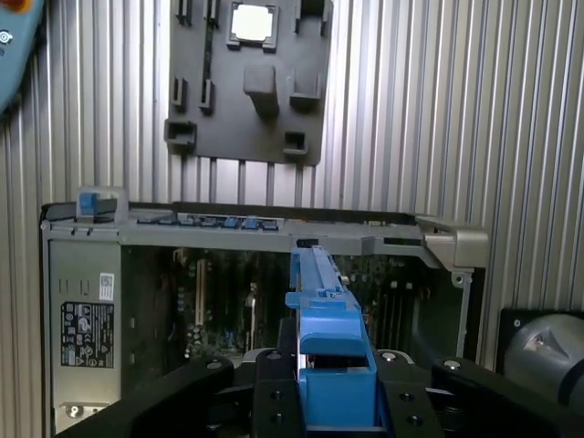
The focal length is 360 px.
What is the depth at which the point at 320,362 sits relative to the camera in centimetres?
11.4

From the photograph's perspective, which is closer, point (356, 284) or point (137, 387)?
point (137, 387)

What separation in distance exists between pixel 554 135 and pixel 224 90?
45.8cm

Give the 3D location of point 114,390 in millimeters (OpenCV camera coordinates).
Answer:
(-173, 163, 350)

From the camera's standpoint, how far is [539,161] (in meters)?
0.499

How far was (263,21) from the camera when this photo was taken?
1.509ft

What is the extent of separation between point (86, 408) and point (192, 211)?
24.6cm

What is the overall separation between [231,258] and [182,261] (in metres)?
0.064

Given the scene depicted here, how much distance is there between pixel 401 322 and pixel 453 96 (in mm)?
318

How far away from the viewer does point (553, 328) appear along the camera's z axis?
49.3 cm

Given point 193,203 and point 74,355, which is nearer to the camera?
point 74,355

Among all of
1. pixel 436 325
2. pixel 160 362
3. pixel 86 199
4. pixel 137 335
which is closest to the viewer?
pixel 86 199

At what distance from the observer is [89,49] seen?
18.63 inches

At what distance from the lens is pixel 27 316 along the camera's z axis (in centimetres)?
51.8

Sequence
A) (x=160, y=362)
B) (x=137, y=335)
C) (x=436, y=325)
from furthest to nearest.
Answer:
(x=160, y=362) → (x=436, y=325) → (x=137, y=335)

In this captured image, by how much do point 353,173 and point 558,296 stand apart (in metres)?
0.353

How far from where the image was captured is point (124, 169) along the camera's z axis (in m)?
0.486

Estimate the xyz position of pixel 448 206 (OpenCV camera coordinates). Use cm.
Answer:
(21.8, -2.4, 50.0)

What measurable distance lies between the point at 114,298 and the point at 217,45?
339mm

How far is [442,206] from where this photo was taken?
49.9cm

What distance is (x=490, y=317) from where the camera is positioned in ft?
1.721

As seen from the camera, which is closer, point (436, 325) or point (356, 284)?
point (436, 325)

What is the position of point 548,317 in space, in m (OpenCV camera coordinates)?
(0.369, 0.133, 0.512)
